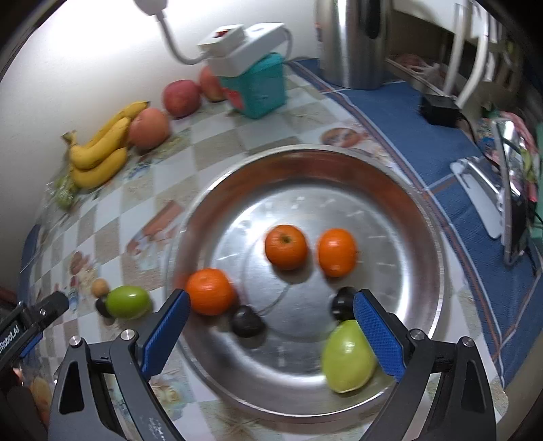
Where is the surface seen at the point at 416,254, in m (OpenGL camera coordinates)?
(0.127, -0.018, -0.149)

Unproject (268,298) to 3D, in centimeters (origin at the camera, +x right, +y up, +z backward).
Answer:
(-0.1, -5.6, -17.2)

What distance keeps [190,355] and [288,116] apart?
303 mm

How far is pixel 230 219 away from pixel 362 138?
18.9 cm

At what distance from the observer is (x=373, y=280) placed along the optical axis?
0.162 m

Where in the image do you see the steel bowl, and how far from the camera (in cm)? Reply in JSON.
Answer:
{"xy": [421, 217], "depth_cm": 14.4}

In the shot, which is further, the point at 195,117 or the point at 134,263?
the point at 195,117

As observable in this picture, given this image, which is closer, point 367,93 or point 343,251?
point 343,251

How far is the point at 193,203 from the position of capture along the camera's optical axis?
0.608 feet

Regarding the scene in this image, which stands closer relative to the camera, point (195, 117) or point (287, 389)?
point (287, 389)

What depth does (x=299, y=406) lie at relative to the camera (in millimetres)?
111

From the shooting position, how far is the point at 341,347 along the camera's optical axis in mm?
120

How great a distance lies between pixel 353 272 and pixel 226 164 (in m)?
0.186

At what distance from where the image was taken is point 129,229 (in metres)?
0.231

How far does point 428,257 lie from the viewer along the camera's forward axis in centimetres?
13.6

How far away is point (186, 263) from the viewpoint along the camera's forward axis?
176 mm

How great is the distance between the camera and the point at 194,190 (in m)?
0.233

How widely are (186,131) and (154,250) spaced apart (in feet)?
0.659
